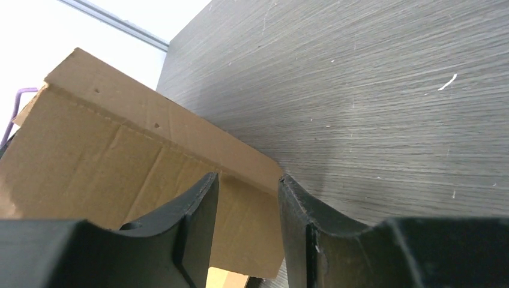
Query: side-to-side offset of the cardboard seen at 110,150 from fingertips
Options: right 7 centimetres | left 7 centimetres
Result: left 7 centimetres
